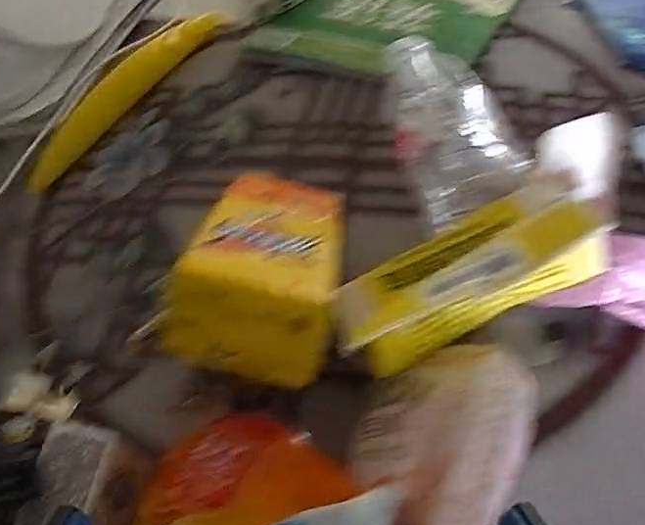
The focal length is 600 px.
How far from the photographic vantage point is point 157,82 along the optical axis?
0.496 meters

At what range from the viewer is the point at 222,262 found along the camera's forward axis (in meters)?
0.214

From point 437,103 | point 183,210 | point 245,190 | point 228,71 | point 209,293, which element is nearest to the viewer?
point 209,293

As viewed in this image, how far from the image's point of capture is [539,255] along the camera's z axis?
22.8 cm

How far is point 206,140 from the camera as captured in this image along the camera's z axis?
0.430 meters

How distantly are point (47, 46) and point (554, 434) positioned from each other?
1.678 feet

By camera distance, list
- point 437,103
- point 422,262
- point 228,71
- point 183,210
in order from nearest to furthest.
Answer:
point 422,262, point 437,103, point 183,210, point 228,71

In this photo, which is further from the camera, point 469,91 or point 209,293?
point 469,91

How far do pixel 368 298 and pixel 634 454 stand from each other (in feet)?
0.474

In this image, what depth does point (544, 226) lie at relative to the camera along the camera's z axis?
0.775ft

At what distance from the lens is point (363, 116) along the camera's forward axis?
0.414 meters

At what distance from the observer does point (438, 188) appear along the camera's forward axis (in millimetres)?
306

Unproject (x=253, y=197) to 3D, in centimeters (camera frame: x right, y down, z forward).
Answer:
(-3.3, -3.2, 28.9)

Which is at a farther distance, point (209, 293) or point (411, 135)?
point (411, 135)

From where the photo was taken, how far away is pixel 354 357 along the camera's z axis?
0.300 meters

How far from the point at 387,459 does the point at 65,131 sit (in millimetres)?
360

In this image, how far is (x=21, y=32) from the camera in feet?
1.537

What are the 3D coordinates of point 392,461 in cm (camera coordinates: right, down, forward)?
(2.8, 7.6, 22.3)

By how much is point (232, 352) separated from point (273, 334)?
1.7 cm

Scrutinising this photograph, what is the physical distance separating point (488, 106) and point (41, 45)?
397mm

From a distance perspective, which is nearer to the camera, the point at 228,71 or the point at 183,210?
the point at 183,210

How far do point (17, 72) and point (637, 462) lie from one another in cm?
58.6

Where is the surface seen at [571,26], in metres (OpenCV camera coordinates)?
(0.206, -0.202, 0.449)
